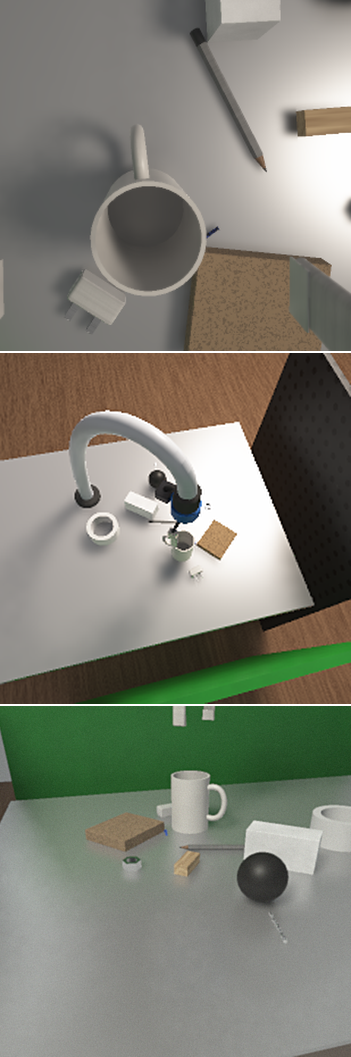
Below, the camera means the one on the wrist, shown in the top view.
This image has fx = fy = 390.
Calculate the end-effector-frame translation, excluding approach, that aligns the gripper with the box near (248, 313). In centimeters, please. Roughly is fine.
Right by 8 cm / down by 9 cm.
What does the arm have to do, in the gripper's frame, to bring its fingertips to the block near (331, 121)? In centimeters, please. Roughly is fine.
Right by 15 cm / up by 7 cm / forward by 18 cm.
left or right of the gripper, the charger?
Left.
Say the depth of the charger. In centimeters, please. Roughly is fine.
32 cm.
As the gripper's camera sees it, which way, up or down, to aim at the charger?
Down.
